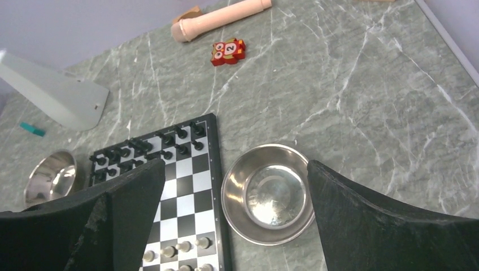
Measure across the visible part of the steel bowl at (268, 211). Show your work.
True span ~ 13.8 cm
Edge pixels: (260, 145), (272, 245)
Span in the image = sqrt((272 - 260)**2 + (245 - 145)**2) = 101 px
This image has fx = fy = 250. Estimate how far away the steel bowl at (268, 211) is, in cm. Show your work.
Distance from the camera = focal length * true span / span in the image = 250 * 13.8 / 101 = 34.2 cm
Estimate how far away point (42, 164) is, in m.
0.527
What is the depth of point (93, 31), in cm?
64.5
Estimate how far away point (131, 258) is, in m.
0.107
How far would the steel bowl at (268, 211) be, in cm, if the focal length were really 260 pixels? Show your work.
Distance from the camera = focal length * true span / span in the image = 260 * 13.8 / 101 = 35.5 cm
